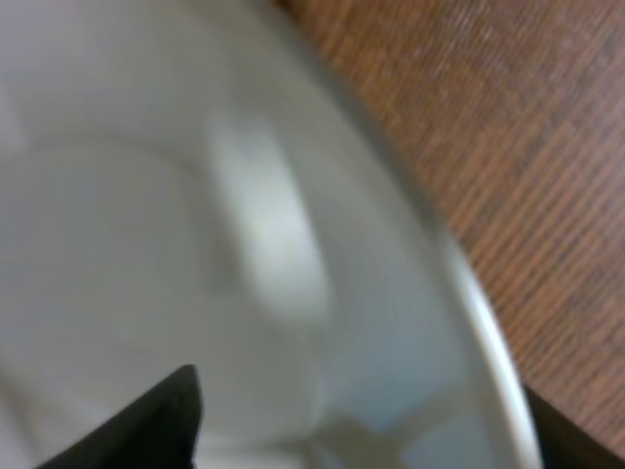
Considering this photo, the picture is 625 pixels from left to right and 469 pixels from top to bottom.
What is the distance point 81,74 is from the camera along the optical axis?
0.302ft

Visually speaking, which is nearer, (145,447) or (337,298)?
(145,447)

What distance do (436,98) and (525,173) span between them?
23 mm

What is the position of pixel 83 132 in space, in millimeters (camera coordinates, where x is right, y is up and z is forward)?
(-52, 23, 97)

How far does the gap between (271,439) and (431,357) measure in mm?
52

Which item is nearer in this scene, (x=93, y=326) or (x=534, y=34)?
(x=534, y=34)

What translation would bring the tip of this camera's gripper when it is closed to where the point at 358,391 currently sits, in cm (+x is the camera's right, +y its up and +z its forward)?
(0.7, -0.3, 0.6)

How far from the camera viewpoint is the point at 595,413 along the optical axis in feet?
0.295

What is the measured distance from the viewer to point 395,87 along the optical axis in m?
0.083

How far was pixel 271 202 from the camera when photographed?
0.092 metres

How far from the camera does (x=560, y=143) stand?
0.251 ft

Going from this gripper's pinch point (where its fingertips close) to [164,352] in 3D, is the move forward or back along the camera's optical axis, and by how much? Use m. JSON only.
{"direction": "forward", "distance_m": 0.020}

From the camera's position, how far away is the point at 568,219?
0.262ft

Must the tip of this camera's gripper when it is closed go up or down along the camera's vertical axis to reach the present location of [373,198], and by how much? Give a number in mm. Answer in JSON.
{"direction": "up", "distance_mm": 42}

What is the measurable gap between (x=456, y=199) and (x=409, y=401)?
0.048 meters

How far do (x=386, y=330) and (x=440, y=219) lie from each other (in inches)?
1.08

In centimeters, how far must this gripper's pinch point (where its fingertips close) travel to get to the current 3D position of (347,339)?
1.1

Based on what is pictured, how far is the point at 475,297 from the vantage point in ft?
0.291

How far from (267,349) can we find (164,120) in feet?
0.191

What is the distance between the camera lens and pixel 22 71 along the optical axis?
0.095 meters

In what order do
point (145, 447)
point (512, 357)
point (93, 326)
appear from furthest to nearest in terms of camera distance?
point (93, 326), point (512, 357), point (145, 447)

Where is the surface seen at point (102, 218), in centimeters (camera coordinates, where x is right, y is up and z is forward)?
(-5.1, 0.4, 10.5)

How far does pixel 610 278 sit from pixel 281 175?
0.069 meters

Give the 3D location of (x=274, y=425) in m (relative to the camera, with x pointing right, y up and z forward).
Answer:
(-0.010, -0.051, 0.113)

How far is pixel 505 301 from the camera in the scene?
0.291 feet

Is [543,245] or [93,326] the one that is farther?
[93,326]

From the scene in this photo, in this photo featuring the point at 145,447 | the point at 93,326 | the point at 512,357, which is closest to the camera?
the point at 145,447
